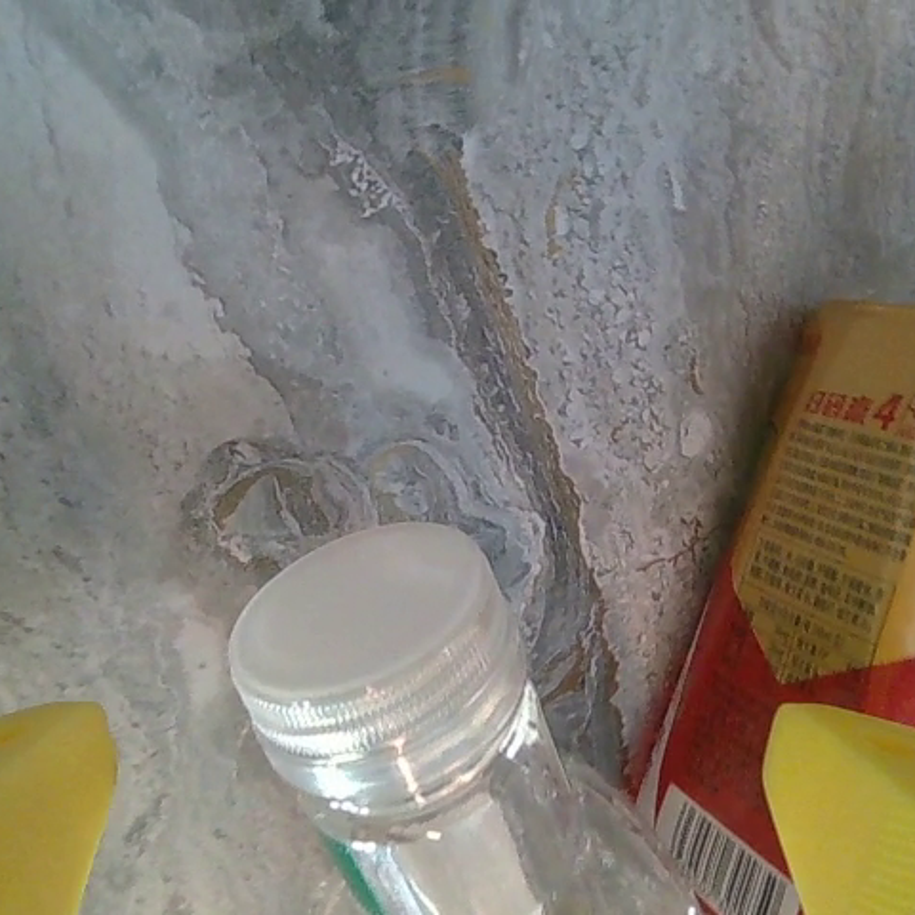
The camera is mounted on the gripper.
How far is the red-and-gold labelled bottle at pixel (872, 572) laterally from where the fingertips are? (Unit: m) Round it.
0.08 meters to the right
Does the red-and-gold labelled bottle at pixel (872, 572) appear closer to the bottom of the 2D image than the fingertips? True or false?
false
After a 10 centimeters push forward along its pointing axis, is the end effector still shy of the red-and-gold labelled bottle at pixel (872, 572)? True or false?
false
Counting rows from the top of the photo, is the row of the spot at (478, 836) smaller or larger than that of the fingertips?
larger
